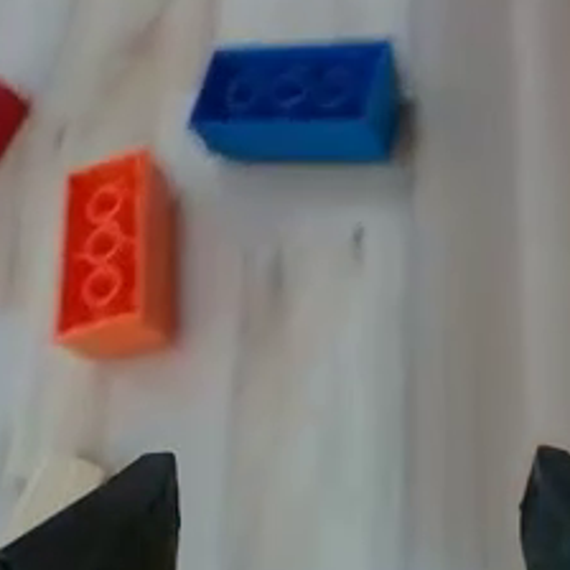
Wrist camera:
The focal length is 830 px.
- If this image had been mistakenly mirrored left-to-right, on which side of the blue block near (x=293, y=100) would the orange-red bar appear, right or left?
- Right
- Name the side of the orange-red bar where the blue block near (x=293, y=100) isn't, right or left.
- Left
